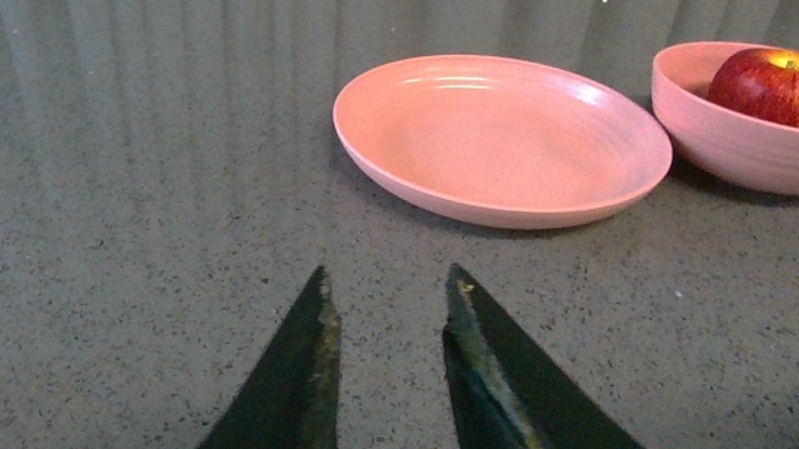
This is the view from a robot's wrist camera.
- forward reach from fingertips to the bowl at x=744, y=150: 0.18 m.
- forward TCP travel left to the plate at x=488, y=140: 0.25 m.
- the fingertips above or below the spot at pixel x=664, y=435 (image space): Above.
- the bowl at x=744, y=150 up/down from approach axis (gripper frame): 0.08 m down.
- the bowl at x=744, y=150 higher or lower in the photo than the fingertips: Higher.
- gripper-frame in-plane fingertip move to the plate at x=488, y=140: 0.10 m to the right and 0.12 m down.
